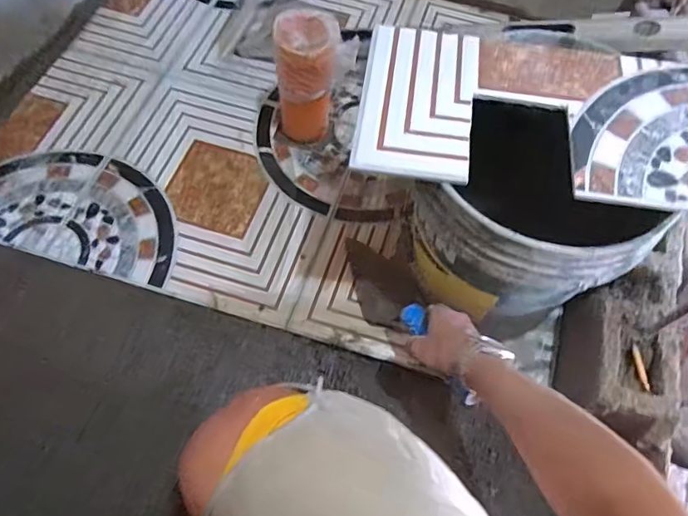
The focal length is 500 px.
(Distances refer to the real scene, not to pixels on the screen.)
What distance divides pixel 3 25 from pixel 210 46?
0.354 m

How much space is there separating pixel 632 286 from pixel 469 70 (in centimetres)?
37.2

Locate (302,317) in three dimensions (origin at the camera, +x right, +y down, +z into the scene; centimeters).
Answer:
(-6.1, 9.1, 77.6)

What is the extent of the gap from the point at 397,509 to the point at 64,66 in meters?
1.058

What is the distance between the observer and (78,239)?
0.870m

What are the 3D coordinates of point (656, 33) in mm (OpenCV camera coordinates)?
(462, -332, 692)

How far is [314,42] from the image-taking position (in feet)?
2.481

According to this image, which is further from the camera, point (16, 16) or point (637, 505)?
point (16, 16)

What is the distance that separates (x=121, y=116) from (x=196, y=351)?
1.592 ft

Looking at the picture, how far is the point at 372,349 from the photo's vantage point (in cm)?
75.2

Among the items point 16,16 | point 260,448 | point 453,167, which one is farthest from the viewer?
point 16,16

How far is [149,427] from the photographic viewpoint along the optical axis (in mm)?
761

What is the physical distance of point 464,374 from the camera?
0.530 m

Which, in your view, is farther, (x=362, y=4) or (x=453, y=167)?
(x=362, y=4)

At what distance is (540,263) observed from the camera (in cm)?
47.5

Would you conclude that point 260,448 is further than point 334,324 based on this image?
No

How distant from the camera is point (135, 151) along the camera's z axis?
0.933 meters

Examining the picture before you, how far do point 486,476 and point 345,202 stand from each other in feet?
1.579

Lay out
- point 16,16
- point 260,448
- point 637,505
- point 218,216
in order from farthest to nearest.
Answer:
point 16,16 > point 218,216 > point 260,448 > point 637,505

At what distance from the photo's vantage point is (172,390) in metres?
0.756

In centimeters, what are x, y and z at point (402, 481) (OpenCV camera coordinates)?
(4.4, 16.5, 37.0)

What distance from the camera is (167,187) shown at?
0.894 metres

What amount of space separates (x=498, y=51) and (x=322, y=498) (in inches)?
18.80
